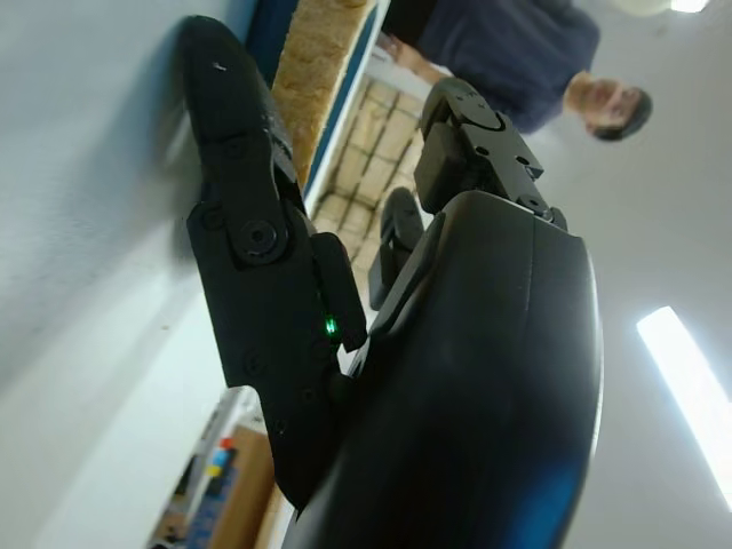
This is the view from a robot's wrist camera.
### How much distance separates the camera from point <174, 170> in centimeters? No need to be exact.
About 10 centimetres

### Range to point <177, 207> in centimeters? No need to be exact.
About 11 centimetres

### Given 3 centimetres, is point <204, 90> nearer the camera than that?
Nope

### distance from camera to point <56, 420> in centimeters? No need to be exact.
About 9 centimetres

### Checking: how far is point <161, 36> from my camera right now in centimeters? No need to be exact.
About 7 centimetres

